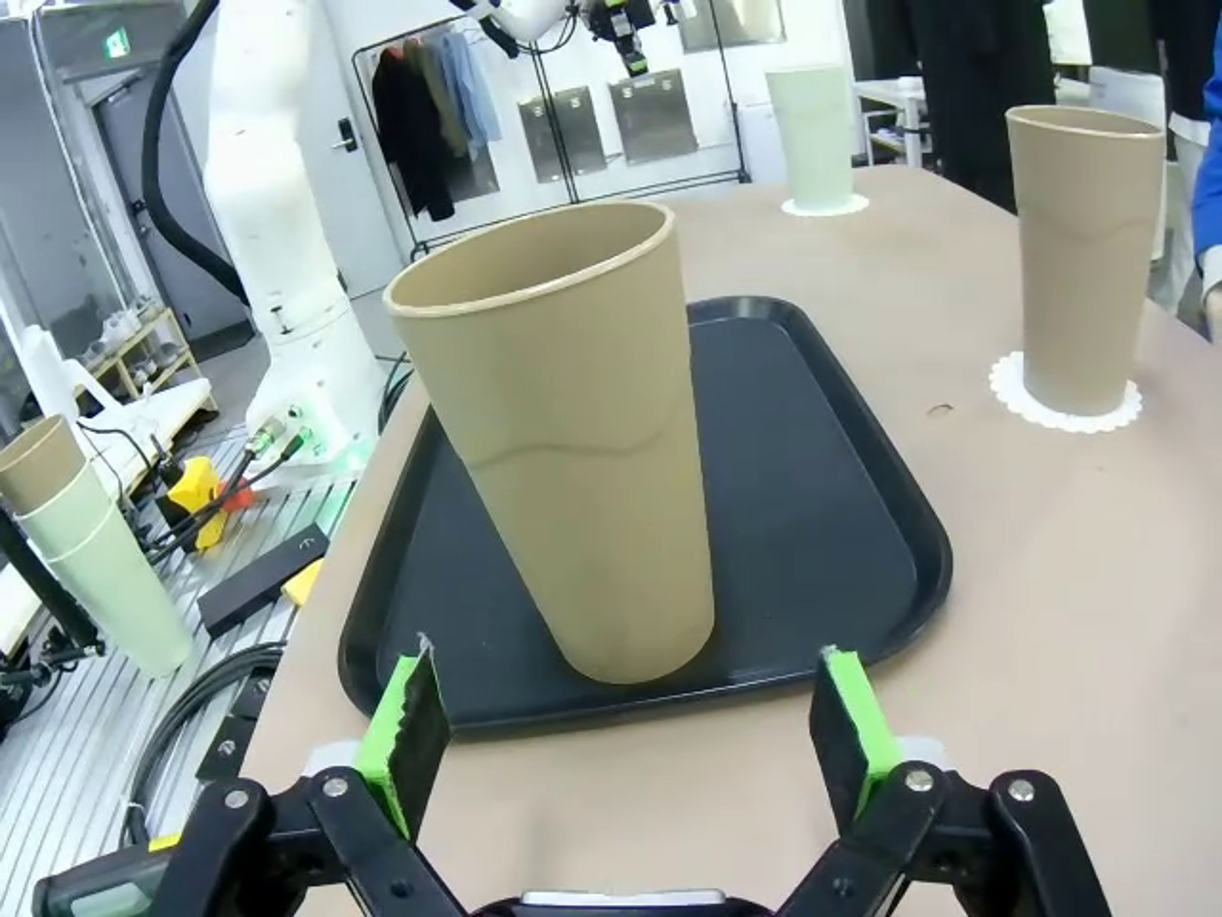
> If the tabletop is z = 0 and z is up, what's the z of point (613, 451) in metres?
It's 0.108 metres up.
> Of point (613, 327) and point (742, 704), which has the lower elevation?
Point (742, 704) is lower.
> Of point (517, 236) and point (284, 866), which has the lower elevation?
Point (284, 866) is lower.
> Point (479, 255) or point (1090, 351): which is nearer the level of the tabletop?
It's point (1090, 351).
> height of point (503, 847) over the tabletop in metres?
Its height is 0.000 metres.
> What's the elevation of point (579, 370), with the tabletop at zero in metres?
Its height is 0.136 metres.
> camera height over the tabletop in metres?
It's 0.211 metres up.
